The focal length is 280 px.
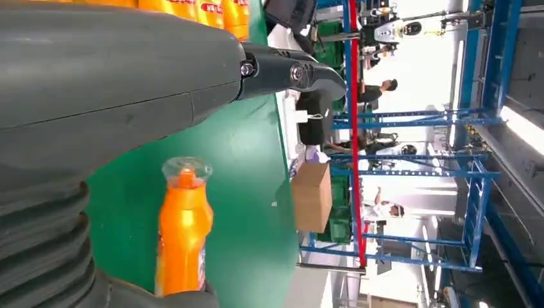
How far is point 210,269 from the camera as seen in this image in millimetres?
537

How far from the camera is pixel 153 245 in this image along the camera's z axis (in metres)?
0.404

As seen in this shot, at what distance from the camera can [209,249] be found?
53.7 cm
